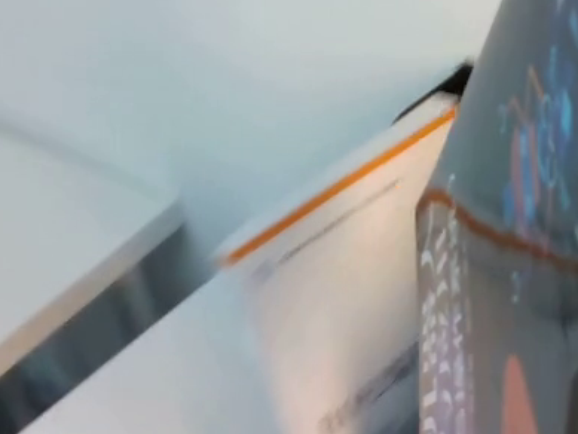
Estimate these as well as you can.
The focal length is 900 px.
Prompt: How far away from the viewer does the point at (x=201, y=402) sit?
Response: 78.8cm

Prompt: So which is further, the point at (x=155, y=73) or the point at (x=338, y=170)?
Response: the point at (x=155, y=73)

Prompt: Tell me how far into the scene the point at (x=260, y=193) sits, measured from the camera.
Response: 88.8cm

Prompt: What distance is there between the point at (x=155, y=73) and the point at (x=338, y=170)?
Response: 41.2cm

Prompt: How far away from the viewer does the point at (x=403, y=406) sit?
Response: 60.6cm

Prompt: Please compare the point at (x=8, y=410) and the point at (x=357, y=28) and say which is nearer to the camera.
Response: the point at (x=357, y=28)

